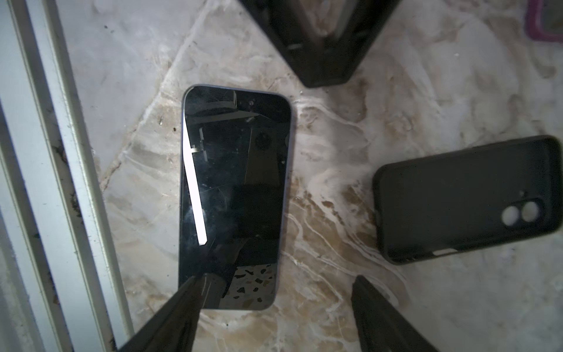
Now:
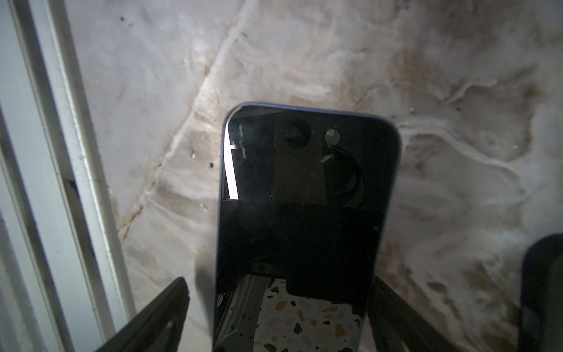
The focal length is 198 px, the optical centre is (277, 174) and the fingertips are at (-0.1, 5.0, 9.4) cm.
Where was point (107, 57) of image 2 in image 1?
[93, 52]
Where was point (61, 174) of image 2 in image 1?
[49, 140]
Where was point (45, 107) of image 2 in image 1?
[37, 88]
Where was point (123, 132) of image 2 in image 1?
[106, 107]
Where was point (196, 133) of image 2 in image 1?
[162, 106]
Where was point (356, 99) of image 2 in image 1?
[268, 85]
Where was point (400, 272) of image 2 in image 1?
[305, 196]
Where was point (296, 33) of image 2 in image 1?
[228, 43]
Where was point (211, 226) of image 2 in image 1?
[175, 174]
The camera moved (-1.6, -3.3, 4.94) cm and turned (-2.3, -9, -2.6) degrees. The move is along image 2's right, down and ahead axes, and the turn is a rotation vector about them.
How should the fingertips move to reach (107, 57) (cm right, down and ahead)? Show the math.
Match in image 1: (93, 52)
Lens distortion: small
Without the rotation = (93, 52) rotated by (2.3, 9, 2.6) degrees = (145, 49)
Parallax in x = 145 - 107 = 38 px
Pixels from centre = 145 - 277 = -132 px
Depth = (focal length · move right - pixels from centre · move ahead) / parallax = (198 · (-1.6) - (-132) · 4.94) / 38 = (-316.8 - (-652.08)) / 38 = 335.28 / 38 = 8.8 cm
Right of the camera ≈ -7.6 cm
Down from the camera ≈ -4.9 cm
Offset = (right, down, depth) - fingertips = (-7.6, -4.9, 8.8) - (-0.1, 5.0, 9.4) = (-7.5, -9.9, -0.6) cm
If I closed now, would that point be between the fingertips? no
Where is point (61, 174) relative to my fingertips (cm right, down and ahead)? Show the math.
Match in image 1: (49, 140)
Lens distortion: small
Without the rotation = (49, 140) rotated by (2.3, 9, 2.6) degrees = (111, 129)
Parallax in x = 111 - 61 = 50 px
Pixels from centre = 111 - 277 = -166 px
Depth = (focal length · move right - pixels from centre · move ahead) / parallax = (198 · (-1.6) - (-166) · 4.94) / 50 = (-316.8 - (-820.04)) / 50 = 503.24 / 50 = 10.1 cm
Right of the camera = (x - centre x) · depth / focal length = (61 - 277) · 10.1 / 198 = -11.0 cm
Down from the camera = (y - centre y) · depth / focal length = (174 - 174) · 10.1 / 198 = 0.0 cm
Offset = (right, down, depth) - fingertips = (-11.0, 0.0, 10.1) - (-0.1, 5.0, 9.4) = (-10.9, -5.0, 0.7) cm
If I closed now, would that point be between the fingertips? no
